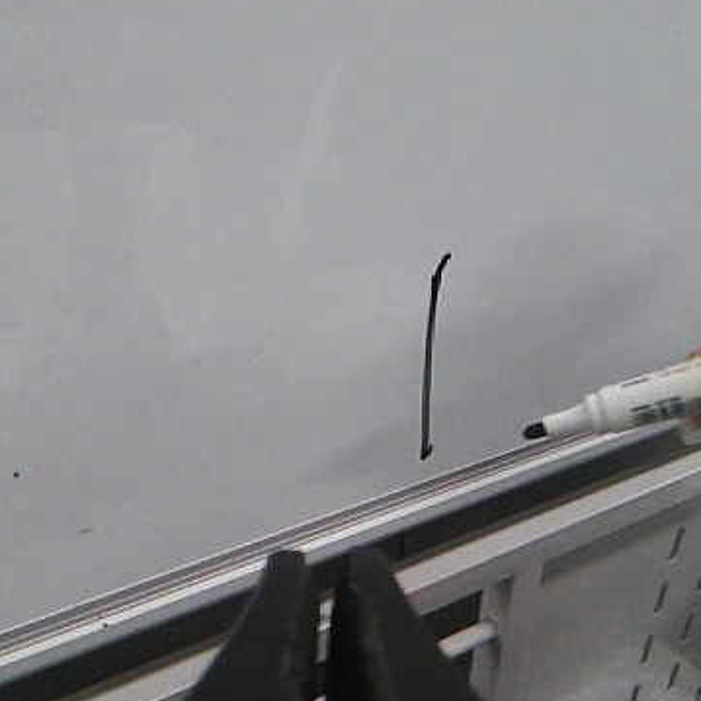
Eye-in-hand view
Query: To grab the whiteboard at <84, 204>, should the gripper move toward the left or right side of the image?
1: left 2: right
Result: 1: left
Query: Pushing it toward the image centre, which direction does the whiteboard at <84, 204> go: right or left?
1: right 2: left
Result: 1: right
